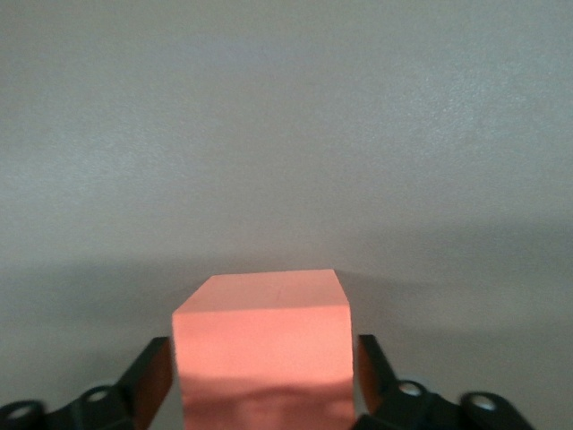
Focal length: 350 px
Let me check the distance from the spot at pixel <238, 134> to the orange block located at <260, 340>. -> 100 mm
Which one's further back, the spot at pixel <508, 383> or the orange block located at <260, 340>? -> The spot at pixel <508, 383>
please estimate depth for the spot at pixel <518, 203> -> 165 mm
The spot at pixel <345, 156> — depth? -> 168 mm
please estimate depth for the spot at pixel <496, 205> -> 166 mm
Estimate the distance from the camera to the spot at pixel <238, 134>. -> 170 mm
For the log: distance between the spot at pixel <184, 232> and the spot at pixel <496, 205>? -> 152 mm
